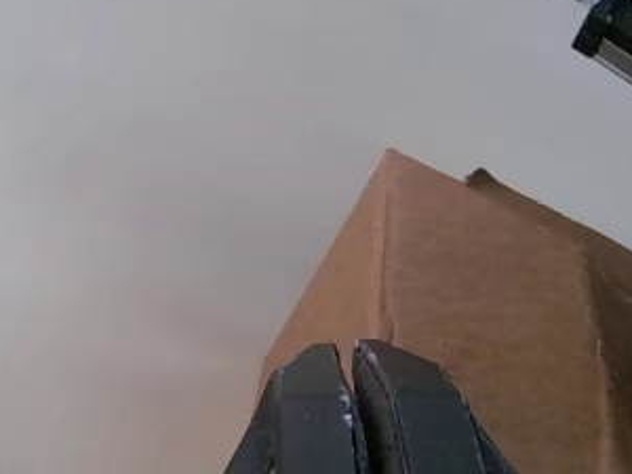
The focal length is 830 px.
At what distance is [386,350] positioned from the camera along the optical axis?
90 millimetres

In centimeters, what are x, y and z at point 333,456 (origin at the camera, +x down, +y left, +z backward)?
(1.9, -0.1, -6.9)

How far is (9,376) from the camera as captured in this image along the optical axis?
0.173 m

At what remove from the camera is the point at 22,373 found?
0.175 meters

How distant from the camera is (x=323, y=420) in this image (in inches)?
2.90

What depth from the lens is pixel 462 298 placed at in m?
0.123

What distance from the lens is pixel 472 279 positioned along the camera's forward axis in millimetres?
127

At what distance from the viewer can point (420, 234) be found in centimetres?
13.4

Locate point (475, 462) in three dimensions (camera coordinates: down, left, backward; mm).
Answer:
(19, -13, -69)

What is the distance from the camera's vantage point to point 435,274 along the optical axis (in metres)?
0.126

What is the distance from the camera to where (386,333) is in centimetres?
11.6
